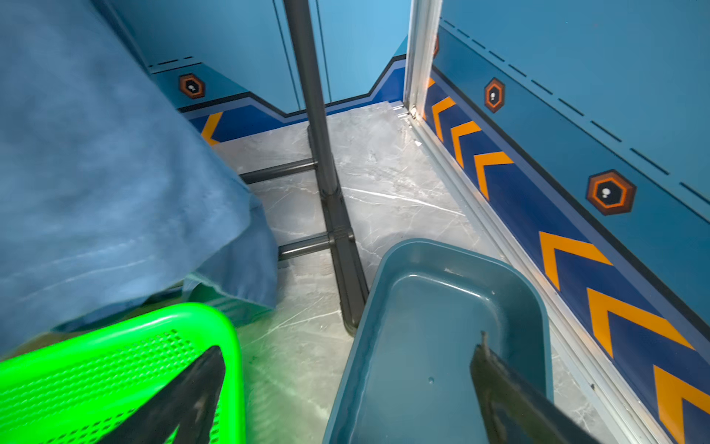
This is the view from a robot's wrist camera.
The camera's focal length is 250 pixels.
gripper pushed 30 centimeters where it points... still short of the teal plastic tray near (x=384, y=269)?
no
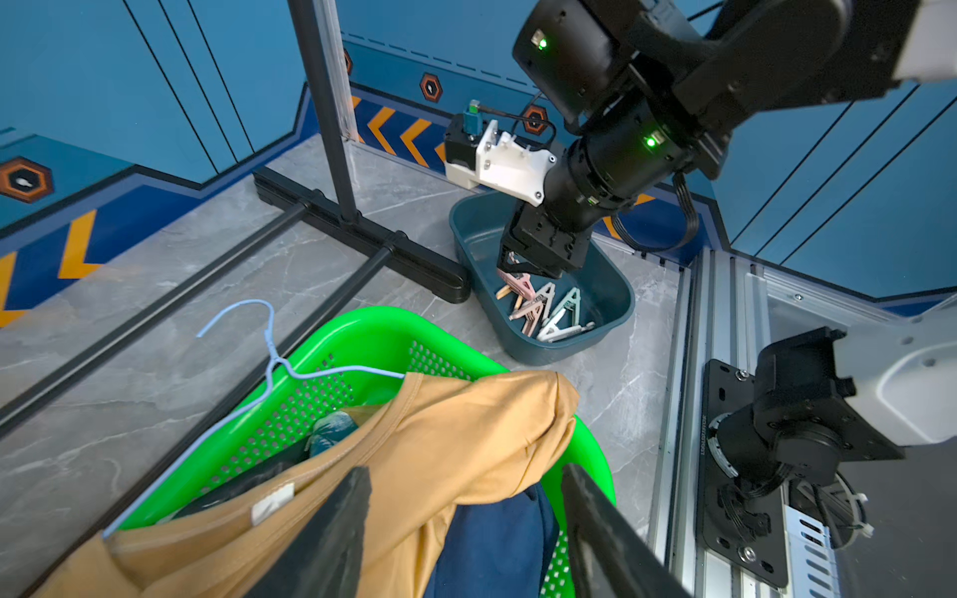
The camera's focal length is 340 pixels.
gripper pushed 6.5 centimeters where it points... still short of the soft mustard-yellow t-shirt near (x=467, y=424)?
yes
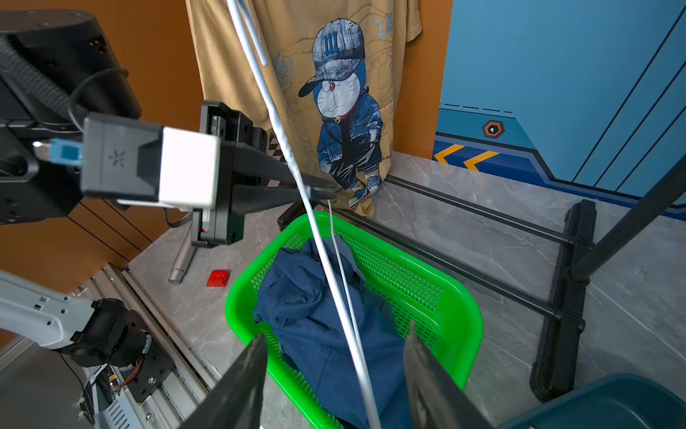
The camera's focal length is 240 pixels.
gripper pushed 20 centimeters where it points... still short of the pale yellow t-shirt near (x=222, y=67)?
yes
